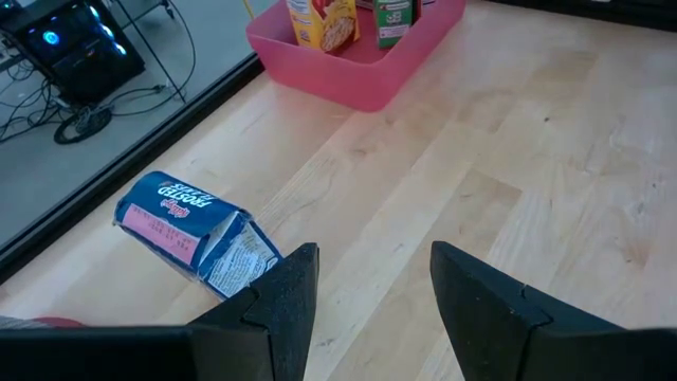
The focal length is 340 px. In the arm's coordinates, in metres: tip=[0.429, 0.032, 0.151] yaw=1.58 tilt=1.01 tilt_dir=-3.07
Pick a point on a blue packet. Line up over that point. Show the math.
Blue packet: at (196, 229)
Spot straight below the gripper: (380, 360)
Gap right in the picture ≈ -0.087 m
Gap up in the picture ≈ 0.039 m
Picture right, in the arm's axes = (cos(yaw), sin(yaw)) = (cos(1.58), sin(1.58)) = (-0.009, 1.000)
Picture up, in the arm's axes = (-sin(yaw), cos(yaw)) = (-1.000, -0.009)
Move = gap right * picture right + gap up * picture up = -0.087 * (-0.009, 1.000) + 0.039 * (-1.000, -0.009) = (-0.038, -0.087) m
New position = tip + move = (0.429, 0.032) + (-0.038, -0.087) = (0.391, -0.055) m
Length of the move = sqrt((-0.038)^2 + (-0.087)^2) = 0.095 m
Lined up already (within 0.02 m)? 0.095 >= 0.02, so no
